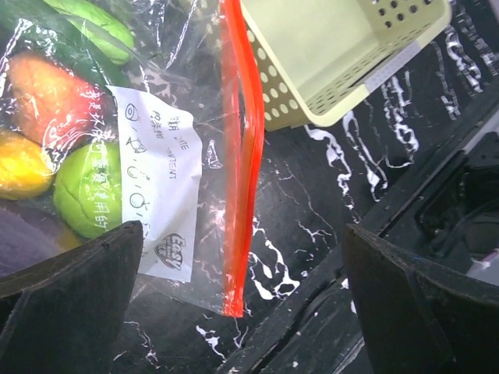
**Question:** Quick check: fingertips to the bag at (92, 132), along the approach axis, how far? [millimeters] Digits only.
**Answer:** 73

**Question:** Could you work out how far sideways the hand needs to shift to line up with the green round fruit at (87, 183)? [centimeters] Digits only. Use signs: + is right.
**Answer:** -9.0

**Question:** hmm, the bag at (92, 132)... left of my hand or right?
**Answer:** left

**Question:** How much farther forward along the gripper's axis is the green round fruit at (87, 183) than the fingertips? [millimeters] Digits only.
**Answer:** 47

